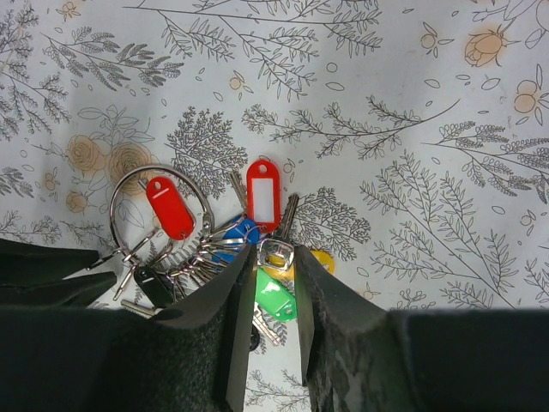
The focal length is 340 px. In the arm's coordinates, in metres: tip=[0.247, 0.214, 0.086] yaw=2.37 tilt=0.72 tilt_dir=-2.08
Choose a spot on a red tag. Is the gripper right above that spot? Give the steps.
Red tag: at (176, 219)
Spot straight below the gripper: (303, 216)
Gap right in the picture ~ -0.091 m
Gap up in the picture ~ -0.004 m
Picture right, in the arm's axes = (cos(yaw), sin(yaw)) = (cos(2.37), sin(2.37)) = (-0.717, 0.697)
Picture up, in the arm's axes = (-sin(yaw), cos(yaw)) = (-0.697, -0.717)
Move = gap right * picture right + gap up * picture up = -0.091 * (-0.717, 0.697) + (-0.004) * (-0.697, -0.717) = (0.068, -0.061) m
Goal = tip + move = (0.247, 0.214) + (0.068, -0.061) = (0.315, 0.153) m
Length of the move = sqrt(0.068**2 + (-0.061)**2) = 0.091 m
Lined up (within 0.02 m)? 0.091 >= 0.02, so no
